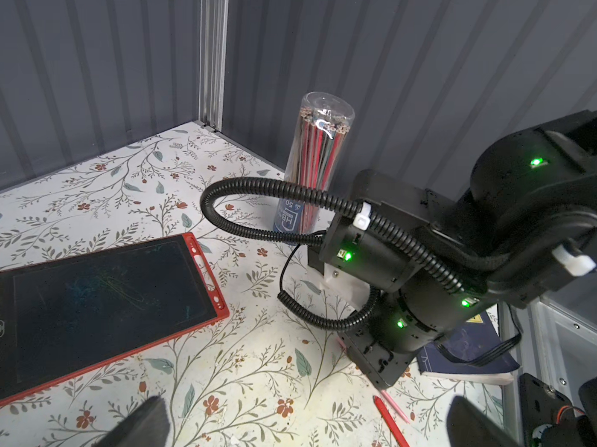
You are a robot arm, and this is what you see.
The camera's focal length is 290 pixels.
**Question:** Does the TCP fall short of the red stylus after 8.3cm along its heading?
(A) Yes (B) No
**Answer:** A

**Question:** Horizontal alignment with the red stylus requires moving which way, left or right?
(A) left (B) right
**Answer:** B

